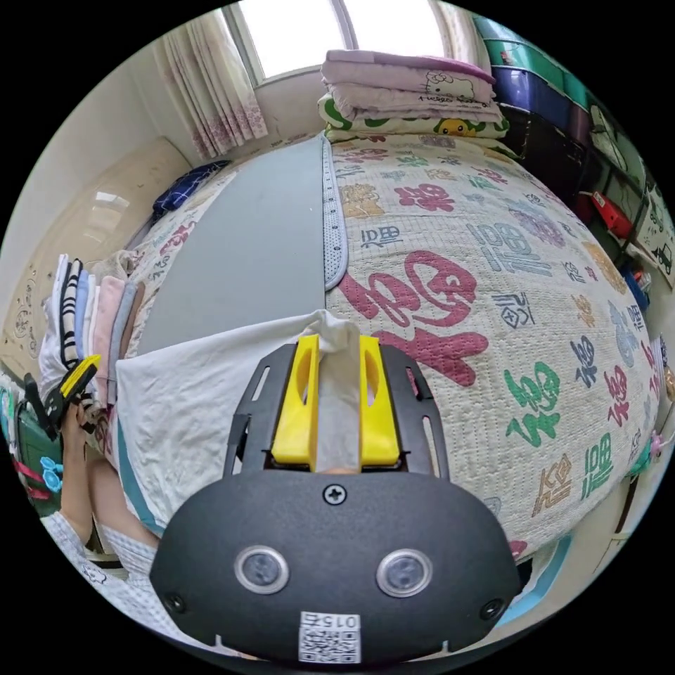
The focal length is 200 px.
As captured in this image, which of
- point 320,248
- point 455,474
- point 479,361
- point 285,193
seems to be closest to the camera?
point 455,474

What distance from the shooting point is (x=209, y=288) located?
390 millimetres

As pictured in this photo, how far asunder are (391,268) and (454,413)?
10.41 inches

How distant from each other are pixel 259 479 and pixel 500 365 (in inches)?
12.88

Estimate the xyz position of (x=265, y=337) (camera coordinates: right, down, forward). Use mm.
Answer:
(-107, -8, 291)

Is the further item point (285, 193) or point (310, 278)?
point (285, 193)

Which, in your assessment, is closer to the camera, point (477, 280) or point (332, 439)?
point (332, 439)

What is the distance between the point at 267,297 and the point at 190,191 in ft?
5.291

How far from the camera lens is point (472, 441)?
0.207 meters

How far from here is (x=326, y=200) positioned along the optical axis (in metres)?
0.471

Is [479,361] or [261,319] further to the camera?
[261,319]

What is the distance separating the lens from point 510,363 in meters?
0.230

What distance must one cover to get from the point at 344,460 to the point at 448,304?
28.0 centimetres

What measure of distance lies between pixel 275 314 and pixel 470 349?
1.021ft

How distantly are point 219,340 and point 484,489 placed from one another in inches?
18.02

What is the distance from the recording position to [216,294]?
0.376 m

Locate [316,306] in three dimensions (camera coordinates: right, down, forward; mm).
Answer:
(-31, -58, 312)

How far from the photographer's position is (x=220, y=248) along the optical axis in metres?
0.454

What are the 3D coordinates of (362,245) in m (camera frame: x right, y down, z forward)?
(0.055, -0.199, 0.379)

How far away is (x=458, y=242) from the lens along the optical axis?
33.7cm

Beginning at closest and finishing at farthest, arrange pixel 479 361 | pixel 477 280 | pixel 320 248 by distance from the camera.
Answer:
pixel 479 361
pixel 477 280
pixel 320 248

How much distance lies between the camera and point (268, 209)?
0.503m

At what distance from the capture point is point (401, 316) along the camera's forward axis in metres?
0.302
